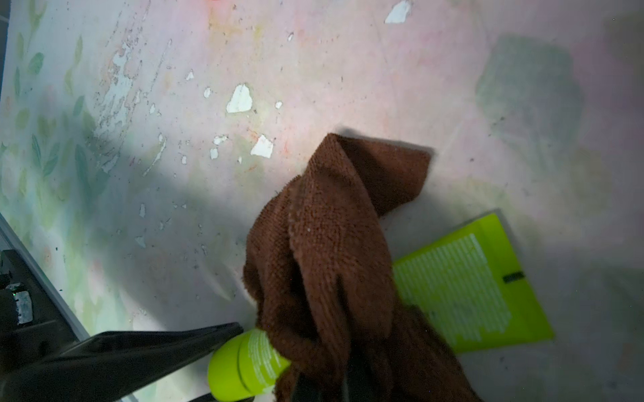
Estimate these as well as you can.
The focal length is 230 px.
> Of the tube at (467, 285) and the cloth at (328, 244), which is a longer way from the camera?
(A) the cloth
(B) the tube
B
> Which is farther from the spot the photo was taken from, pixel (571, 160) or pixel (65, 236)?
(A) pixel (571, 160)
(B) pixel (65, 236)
B
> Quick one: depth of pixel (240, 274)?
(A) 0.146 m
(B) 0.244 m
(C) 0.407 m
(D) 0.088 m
A
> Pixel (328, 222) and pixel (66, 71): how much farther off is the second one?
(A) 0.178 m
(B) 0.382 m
A
